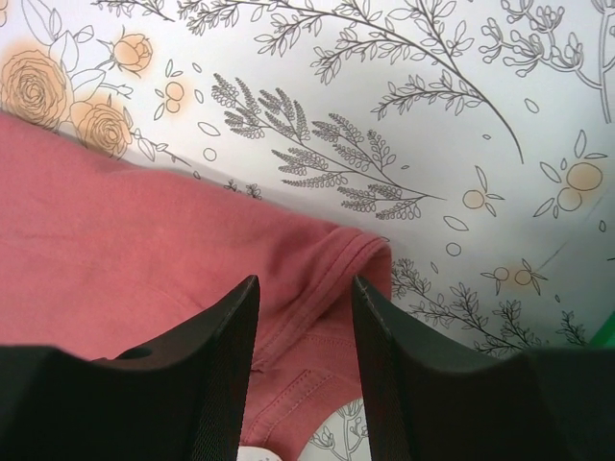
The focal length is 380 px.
1. Depth reading at point 458,103? Tell me briefly.
The camera is 6in from point 458,103.
2. What distance separates point 192,283 from the camera? Tell me briefly.
I'd say 7in.
3. point 232,206 or point 42,263 nearer to camera
Tell me briefly.
The nearer one is point 232,206.
4. Tell me the distance from the viewpoint to point 303,368. Tell me briefly.
Close to 7in.
5. distance camera point 222,228
Tell me briefly.
About 6in from the camera.
6. Depth of point 268,378 from the viewer? Tell me briefly.
It's 7in away.
